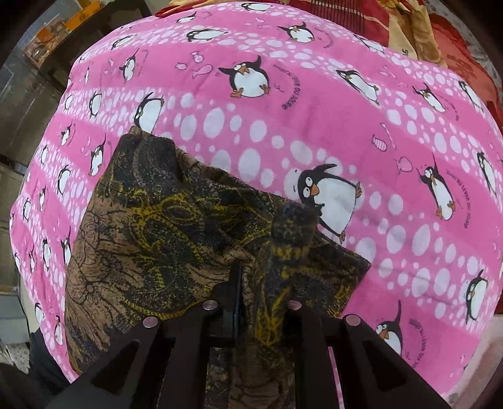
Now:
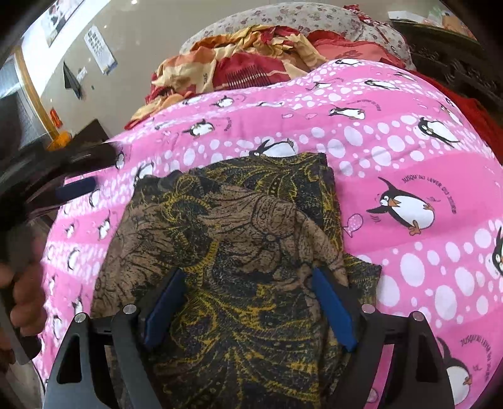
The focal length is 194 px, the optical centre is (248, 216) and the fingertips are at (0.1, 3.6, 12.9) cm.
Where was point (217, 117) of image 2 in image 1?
[281, 65]
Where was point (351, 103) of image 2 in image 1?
[451, 175]
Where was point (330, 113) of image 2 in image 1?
[424, 175]
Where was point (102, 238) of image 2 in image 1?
[92, 175]
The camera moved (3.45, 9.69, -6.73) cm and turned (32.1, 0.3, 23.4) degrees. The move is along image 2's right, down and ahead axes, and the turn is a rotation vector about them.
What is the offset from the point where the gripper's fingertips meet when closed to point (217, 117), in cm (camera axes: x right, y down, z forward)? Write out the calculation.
In image 1: (281, 65)
Lens distortion: too large to triangulate
Estimated depth ≈ 24.4 cm
Right of the camera ≈ -4.3 cm
Down from the camera ≈ -13.9 cm
From the fingertips = (right, down, depth) − fingertips = (-4.3, -13.9, 24.4) − (0.1, 3.6, 12.9) = (-4.4, -17.5, 11.5) cm
Between the fingers? no
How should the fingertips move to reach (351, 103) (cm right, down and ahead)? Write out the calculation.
In image 1: (451, 175)
Lens distortion: too large to triangulate
Estimated depth ≈ 18.6 cm
Right of the camera ≈ 12.9 cm
Down from the camera ≈ -14.2 cm
From the fingertips = (right, down, depth) − fingertips = (12.9, -14.2, 18.6) − (0.1, 3.6, 12.9) = (12.8, -17.8, 5.7) cm
Between the fingers? no
